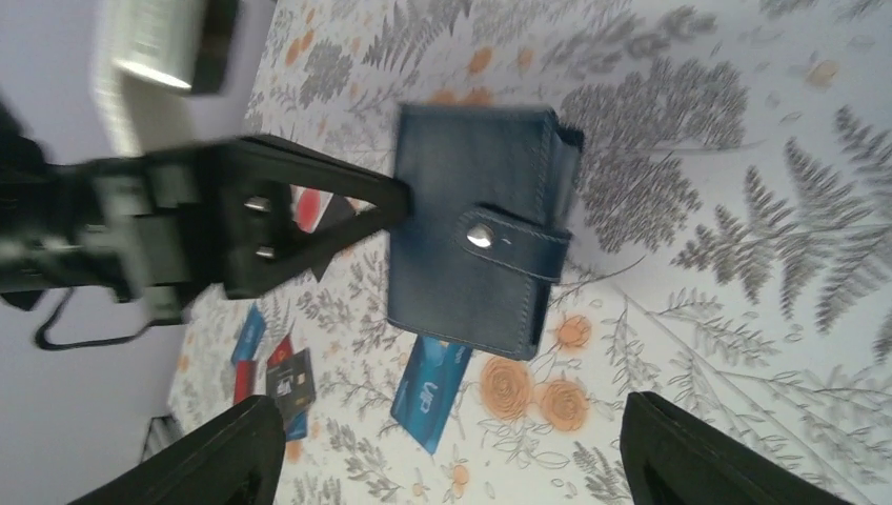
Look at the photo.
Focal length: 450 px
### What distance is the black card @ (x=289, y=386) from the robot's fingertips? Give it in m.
roughly 0.394 m

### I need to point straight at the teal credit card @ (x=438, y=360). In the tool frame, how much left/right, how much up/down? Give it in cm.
1.4 cm to the left, 13.0 cm down

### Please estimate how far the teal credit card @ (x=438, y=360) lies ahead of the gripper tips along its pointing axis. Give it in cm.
roughly 18.3 cm

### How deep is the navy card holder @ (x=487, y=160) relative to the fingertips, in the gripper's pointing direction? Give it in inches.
roughly 4.4 in

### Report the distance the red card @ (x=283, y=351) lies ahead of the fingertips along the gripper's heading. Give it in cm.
roughly 30.8 cm

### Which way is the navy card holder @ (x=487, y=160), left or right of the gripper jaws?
right

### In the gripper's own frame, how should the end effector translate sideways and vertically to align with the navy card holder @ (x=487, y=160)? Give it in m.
0.011 m to the right, 0.028 m up

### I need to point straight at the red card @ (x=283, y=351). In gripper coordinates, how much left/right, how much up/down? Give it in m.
0.183 m to the left, 0.221 m down

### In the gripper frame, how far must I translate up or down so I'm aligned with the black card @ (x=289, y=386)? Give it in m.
0.234 m down

